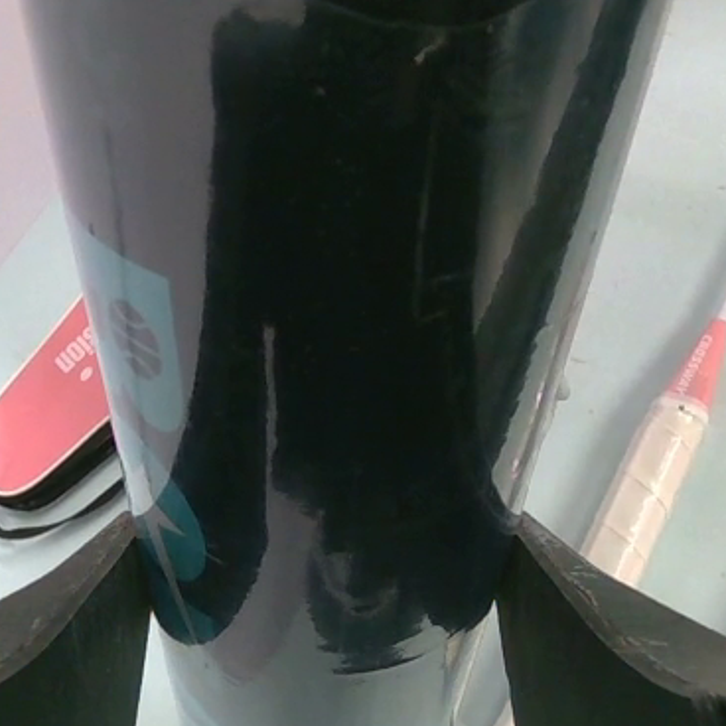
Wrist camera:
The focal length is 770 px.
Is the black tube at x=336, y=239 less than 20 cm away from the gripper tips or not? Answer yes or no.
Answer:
yes
